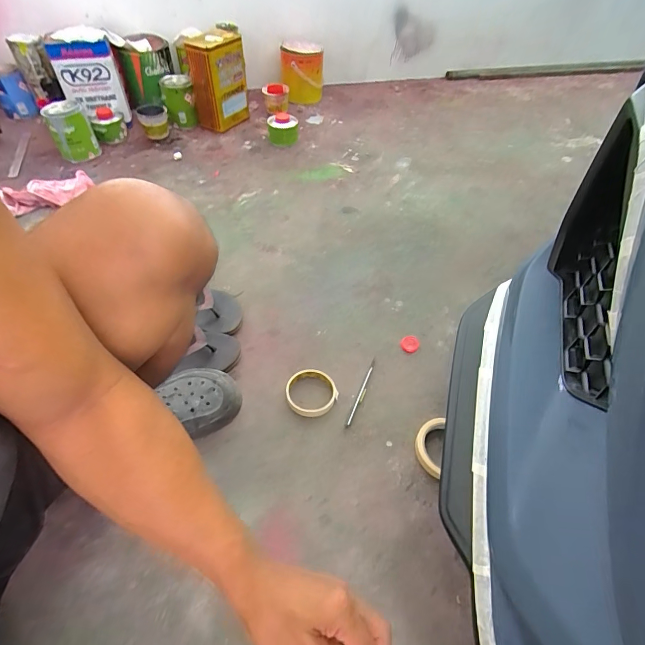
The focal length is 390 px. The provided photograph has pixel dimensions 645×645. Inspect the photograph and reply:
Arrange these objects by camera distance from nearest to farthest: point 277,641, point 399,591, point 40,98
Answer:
point 277,641 < point 399,591 < point 40,98

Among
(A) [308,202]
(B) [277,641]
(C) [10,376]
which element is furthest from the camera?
(A) [308,202]

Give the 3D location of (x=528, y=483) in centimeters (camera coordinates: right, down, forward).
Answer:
(18.2, 14.2, 34.3)

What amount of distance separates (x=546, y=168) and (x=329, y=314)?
2.859ft

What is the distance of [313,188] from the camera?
42.74 inches

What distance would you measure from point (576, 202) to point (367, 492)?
1.565 ft

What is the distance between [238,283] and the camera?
2.814 ft

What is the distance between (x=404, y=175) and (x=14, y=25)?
1.281 m

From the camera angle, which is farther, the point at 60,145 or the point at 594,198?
the point at 60,145

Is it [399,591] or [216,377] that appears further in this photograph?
[216,377]

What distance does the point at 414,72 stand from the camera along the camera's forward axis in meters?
1.597

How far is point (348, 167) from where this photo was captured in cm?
114.5

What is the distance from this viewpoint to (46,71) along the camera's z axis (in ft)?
4.061

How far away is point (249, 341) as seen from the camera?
0.739 meters

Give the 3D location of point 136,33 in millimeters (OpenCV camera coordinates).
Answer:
(-637, -992, 1333)

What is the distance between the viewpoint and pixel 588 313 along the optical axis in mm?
452

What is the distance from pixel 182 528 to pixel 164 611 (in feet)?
0.874

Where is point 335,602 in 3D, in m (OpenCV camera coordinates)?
(0.011, 0.228, 0.316)

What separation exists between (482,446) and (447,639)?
0.841 feet

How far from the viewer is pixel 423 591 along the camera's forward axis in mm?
503

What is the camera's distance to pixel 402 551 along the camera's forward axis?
0.533 meters

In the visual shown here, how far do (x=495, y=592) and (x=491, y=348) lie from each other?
0.283 metres

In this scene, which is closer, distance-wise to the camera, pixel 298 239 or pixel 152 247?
pixel 152 247
